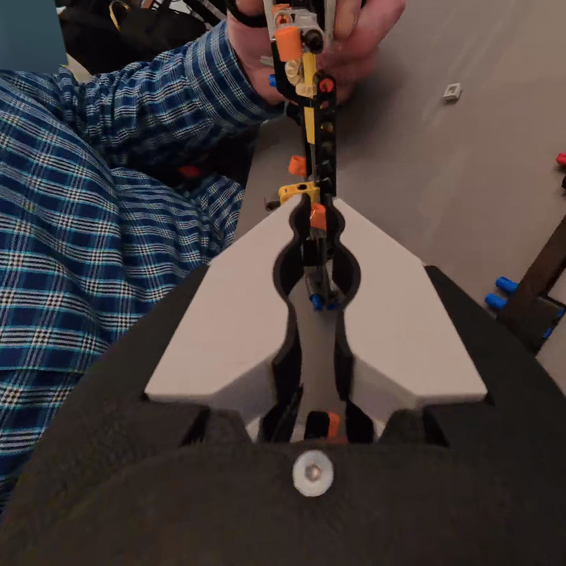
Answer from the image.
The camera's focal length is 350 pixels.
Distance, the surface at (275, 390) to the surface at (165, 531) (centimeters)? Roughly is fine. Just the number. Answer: 3
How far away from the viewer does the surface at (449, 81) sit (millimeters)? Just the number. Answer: 184
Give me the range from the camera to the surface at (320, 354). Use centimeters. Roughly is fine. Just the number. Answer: 21
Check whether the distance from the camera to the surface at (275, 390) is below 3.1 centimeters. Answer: No
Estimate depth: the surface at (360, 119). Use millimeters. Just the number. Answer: 238
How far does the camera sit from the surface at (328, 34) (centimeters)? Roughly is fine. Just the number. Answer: 15
